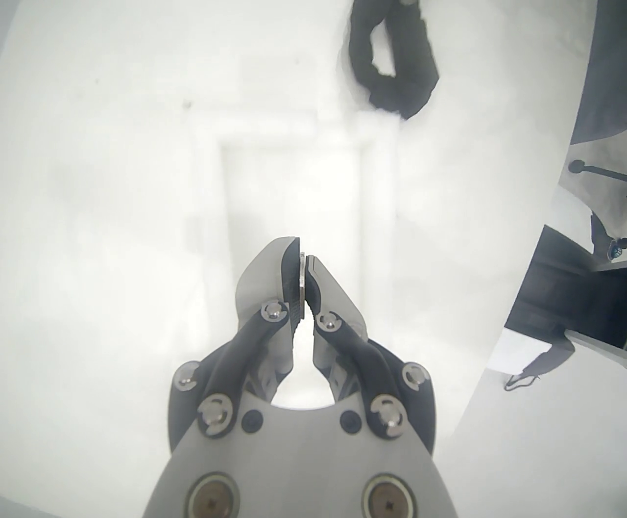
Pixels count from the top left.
Tell which is farther away: the spot at <118, 364> or the spot at <185, 451>. Reply in plain English. The spot at <118, 364> is more distant.
Let me check the distance from the spot at <189, 421> to the spot at <361, 294>. Use m. Reply in plain English. It comes to 0.208 meters.
Relative to the camera, is the spot at <533, 295> nearer than the spot at <361, 294>? Reply YES or NO. NO.
From the viewpoint of this shot, is the spot at <189, 421> under 0.04 meters away? Reply YES or NO. NO.
